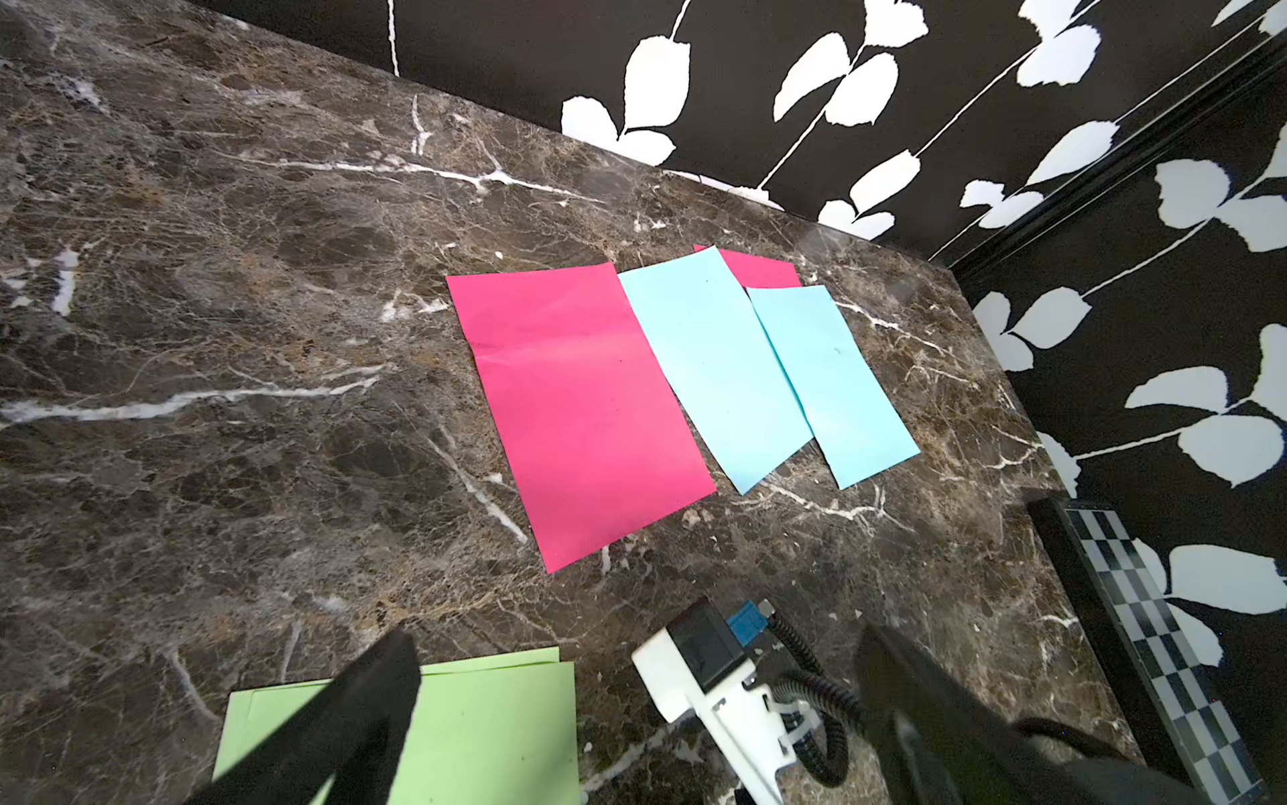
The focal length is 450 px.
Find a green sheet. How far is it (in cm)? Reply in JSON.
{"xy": [489, 747], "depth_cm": 22.4}
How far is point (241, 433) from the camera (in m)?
0.238
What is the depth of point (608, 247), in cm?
42.4
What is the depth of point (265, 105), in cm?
33.0
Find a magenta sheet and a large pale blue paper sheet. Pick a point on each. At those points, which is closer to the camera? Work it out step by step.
Magenta sheet: at (596, 437), depth ≈ 32.9 cm
Large pale blue paper sheet: at (690, 303), depth ≈ 43.9 cm
Depths: 32.9 < 43.9
Closer to the camera: magenta sheet
